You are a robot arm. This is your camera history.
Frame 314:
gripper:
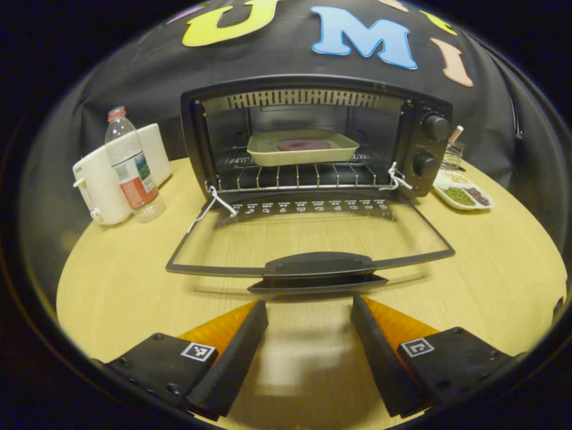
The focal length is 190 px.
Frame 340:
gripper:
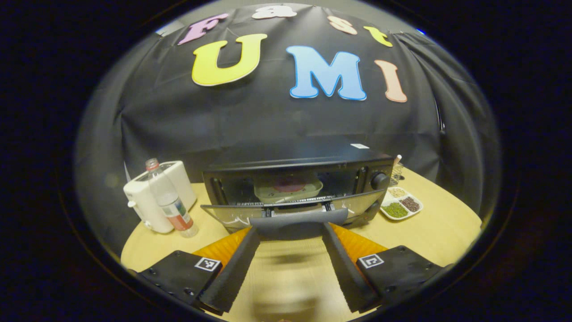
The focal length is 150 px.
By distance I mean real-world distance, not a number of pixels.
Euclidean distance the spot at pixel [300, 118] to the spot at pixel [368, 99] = 366 millimetres.
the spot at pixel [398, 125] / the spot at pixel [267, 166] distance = 795 millimetres.
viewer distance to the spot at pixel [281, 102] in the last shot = 525 millimetres.
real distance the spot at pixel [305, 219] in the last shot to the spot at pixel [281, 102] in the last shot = 514 millimetres.
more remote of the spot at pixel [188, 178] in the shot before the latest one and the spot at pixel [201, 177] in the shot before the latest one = The spot at pixel [188, 178] in the shot before the latest one.
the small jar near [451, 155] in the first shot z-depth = 345 millimetres.
